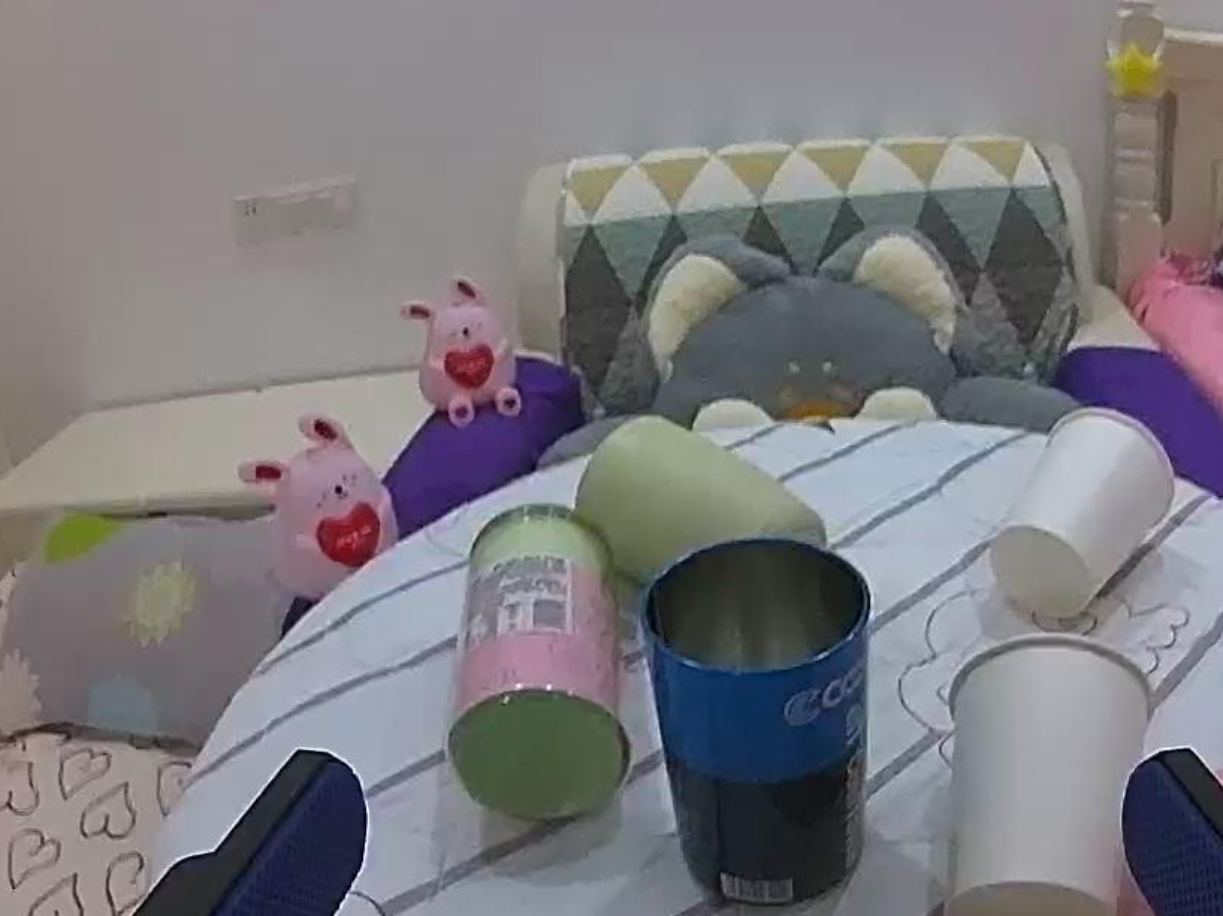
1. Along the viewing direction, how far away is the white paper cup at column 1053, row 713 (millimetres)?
269 mm
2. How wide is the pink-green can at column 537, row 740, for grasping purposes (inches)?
2.3 in
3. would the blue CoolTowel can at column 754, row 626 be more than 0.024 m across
yes
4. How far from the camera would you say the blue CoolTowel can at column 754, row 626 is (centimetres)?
29.1 cm
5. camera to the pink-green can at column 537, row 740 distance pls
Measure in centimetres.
30.7 cm
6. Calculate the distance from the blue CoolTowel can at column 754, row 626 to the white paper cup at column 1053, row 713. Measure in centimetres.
9.9 cm
